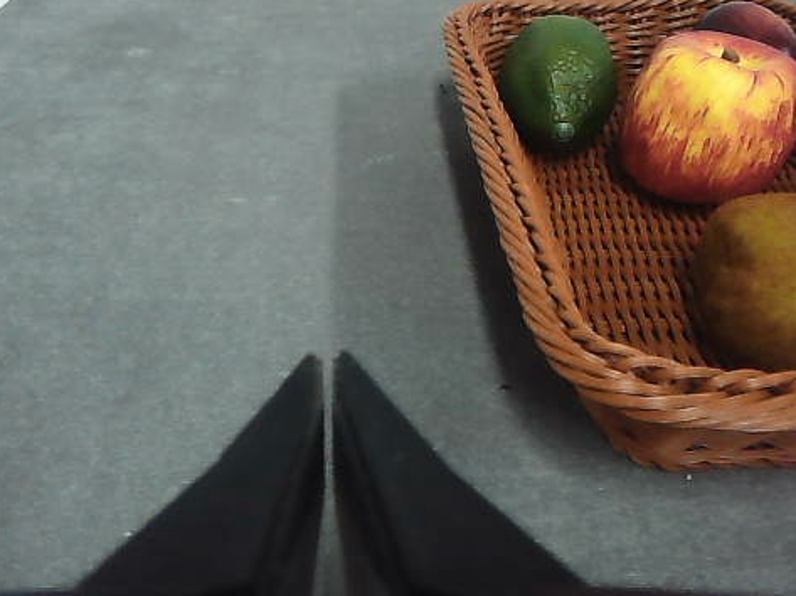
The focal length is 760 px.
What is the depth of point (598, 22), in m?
0.419
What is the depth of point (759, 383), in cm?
19.1
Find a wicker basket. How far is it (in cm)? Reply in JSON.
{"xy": [598, 251], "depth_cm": 31.9}
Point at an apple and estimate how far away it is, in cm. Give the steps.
Location: (714, 115)
Edges: (684, 201), (739, 37)
Apparent span = sqrt((739 - 684)**2 + (201 - 37)**2) = 173 px
Real span ~ 7.4 cm
Depth = focal length * real span / apparent span = 760 * 7.4 / 173 = 32.5 cm
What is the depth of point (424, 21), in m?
0.572
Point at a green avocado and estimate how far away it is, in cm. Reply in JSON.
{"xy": [557, 74], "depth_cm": 35.7}
